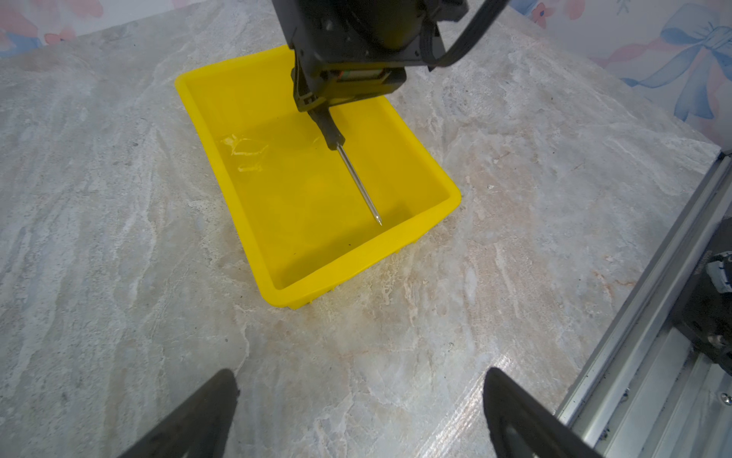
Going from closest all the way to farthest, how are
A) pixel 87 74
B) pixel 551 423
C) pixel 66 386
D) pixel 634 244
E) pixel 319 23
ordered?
pixel 551 423
pixel 319 23
pixel 66 386
pixel 634 244
pixel 87 74

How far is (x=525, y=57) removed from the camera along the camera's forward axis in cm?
45.3

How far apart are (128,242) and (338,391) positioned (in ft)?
0.804

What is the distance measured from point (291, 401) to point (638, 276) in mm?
394

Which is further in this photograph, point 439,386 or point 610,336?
point 610,336

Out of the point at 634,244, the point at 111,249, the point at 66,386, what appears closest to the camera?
the point at 66,386

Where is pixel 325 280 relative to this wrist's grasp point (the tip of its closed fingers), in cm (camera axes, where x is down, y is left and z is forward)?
(-1.9, 2.5, 8.8)

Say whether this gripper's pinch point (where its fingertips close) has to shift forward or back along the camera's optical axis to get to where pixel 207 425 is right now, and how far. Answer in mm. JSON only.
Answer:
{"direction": "back", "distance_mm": 18}

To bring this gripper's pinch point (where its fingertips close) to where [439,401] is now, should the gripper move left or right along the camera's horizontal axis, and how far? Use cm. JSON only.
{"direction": "right", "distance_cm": 6.9}

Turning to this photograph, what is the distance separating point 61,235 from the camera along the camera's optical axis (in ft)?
0.825

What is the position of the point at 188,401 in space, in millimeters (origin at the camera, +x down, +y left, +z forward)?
(45, 50, 74)

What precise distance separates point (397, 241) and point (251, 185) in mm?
184

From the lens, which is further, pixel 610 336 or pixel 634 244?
pixel 634 244

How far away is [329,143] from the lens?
8.28 inches

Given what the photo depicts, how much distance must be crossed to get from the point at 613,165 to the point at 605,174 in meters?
0.026

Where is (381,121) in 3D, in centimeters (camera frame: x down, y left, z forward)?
(-10.8, -2.0, 26.6)

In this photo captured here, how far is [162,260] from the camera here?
25.0cm

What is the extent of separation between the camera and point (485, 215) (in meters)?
0.308

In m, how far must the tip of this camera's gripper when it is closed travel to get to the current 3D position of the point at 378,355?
0.150

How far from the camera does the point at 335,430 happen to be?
0.683 feet

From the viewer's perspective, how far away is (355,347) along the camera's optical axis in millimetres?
235

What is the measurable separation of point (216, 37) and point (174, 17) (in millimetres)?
83

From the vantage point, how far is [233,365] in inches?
8.66

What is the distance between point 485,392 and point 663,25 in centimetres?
71.2

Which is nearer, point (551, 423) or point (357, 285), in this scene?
point (551, 423)

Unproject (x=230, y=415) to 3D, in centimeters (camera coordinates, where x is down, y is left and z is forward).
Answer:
(5.9, 4.6, 8.9)

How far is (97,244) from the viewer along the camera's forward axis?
251 mm
